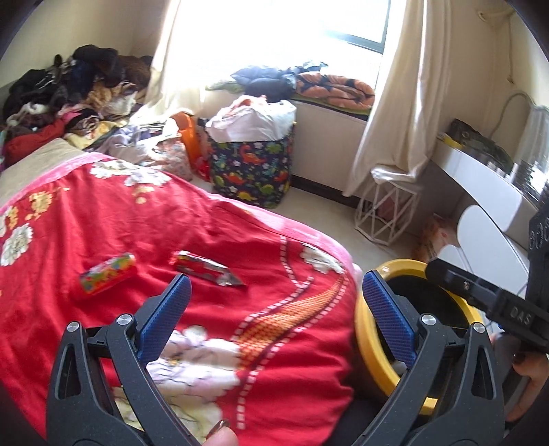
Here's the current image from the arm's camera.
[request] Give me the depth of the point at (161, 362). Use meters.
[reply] 0.139 meters
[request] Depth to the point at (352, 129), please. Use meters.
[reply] 1.239 meters
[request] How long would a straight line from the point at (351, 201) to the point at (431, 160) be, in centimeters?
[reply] 66.4 centimeters
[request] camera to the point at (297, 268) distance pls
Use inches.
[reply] 11.4 inches
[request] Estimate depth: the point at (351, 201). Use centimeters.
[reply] 147.6 centimeters
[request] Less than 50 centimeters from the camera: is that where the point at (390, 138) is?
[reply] no
